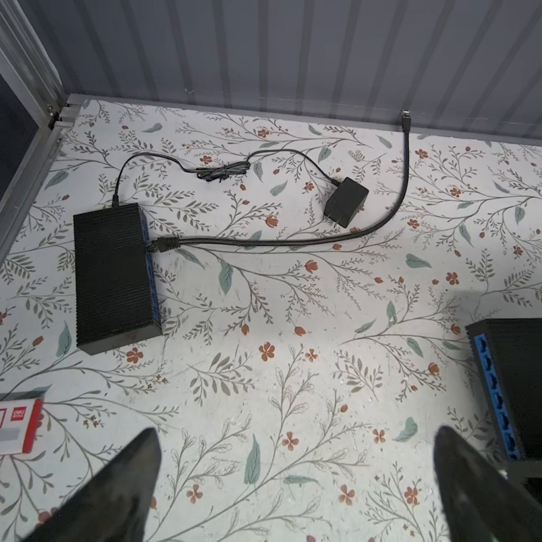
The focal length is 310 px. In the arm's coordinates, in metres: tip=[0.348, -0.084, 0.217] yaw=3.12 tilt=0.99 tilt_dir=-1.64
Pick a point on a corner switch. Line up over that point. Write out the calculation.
Corner switch: at (112, 278)
Spot straight below the gripper: (276, 453)
Gap right in the image ~ -0.166 m
Gap up in the image ~ 0.140 m
Image right, in the arm's axes = (cos(yaw), sin(yaw)) = (cos(3.12), sin(3.12)) = (-1.000, 0.022)
Image up, in the arm's axes = (-sin(yaw), cos(yaw)) = (-0.022, -1.000)
Move = gap right * image right + gap up * image up = -0.166 * (-1.000, 0.022) + 0.140 * (-0.022, -1.000) = (0.163, -0.144) m
New position = tip + move = (0.348, -0.084) + (0.163, -0.144) = (0.511, -0.228) m
Length of the move = sqrt(0.163**2 + (-0.144)**2) = 0.217 m
Already lined up (within 0.02 m)? 0.217 >= 0.02, so no
